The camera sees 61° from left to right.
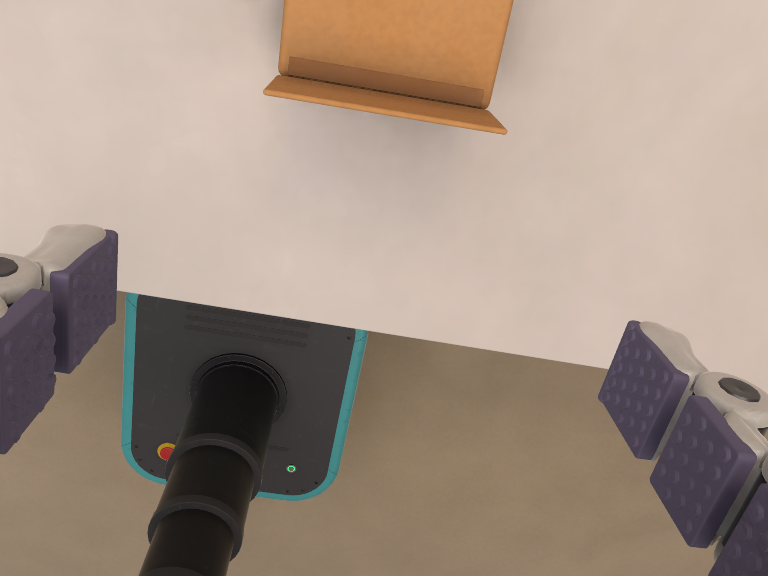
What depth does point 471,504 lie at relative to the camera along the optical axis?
179.3cm

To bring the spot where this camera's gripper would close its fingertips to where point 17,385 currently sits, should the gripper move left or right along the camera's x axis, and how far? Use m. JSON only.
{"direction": "left", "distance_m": 0.056}

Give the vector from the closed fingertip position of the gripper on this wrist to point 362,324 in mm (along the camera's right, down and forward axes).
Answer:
(-21, 32, 548)

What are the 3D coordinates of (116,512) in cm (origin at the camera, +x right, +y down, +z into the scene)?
(-73.3, 61.5, 177.1)

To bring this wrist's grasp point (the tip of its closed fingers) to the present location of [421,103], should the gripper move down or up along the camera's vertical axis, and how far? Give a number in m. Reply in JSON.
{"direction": "up", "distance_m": 0.138}

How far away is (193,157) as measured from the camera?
2.017ft

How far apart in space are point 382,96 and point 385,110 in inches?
1.93

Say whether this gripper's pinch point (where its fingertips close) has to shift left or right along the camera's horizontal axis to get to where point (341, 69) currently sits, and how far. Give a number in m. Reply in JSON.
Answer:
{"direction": "left", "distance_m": 0.029}

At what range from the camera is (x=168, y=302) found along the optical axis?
1.236 m

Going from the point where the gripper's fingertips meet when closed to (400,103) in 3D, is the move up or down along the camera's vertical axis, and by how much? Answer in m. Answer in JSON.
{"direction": "up", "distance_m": 0.134}

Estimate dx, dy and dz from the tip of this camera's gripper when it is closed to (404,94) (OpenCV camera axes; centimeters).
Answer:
(1.7, -15.0, 32.7)

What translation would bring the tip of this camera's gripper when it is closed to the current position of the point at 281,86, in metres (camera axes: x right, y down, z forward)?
(-0.065, -0.140, 0.276)

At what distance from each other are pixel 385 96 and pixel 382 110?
52 mm

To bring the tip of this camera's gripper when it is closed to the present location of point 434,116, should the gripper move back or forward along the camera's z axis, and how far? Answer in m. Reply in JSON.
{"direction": "forward", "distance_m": 0.271}

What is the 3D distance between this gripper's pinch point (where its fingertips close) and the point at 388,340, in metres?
1.416

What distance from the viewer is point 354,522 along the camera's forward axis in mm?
1810

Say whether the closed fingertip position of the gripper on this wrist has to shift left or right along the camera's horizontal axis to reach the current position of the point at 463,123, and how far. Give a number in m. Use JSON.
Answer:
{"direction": "right", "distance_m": 0.054}

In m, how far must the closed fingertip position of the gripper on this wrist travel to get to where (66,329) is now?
0.064

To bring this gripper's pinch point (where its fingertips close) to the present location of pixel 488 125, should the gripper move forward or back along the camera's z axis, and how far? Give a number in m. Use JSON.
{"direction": "forward", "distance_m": 0.274}

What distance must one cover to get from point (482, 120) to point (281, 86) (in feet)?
0.447
